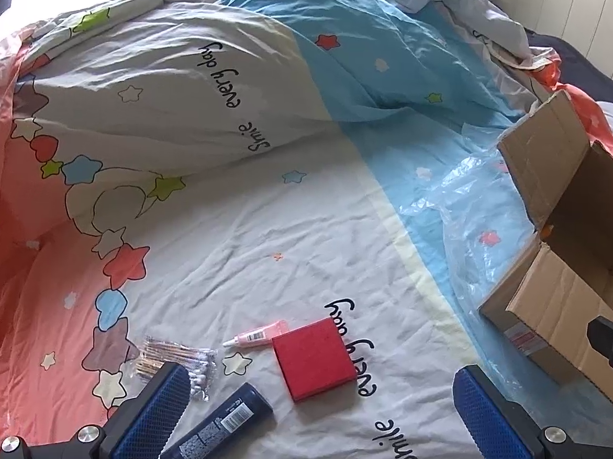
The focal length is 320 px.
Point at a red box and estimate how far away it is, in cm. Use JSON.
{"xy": [314, 359], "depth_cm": 31.3}
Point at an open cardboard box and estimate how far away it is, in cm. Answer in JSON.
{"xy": [585, 252], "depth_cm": 38.2}
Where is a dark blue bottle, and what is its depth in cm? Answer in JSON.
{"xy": [219, 435], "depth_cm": 28.1}
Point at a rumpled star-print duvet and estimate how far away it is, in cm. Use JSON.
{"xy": [208, 90], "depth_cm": 38.1}
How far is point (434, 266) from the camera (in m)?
0.394
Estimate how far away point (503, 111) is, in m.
0.503
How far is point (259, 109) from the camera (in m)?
0.422
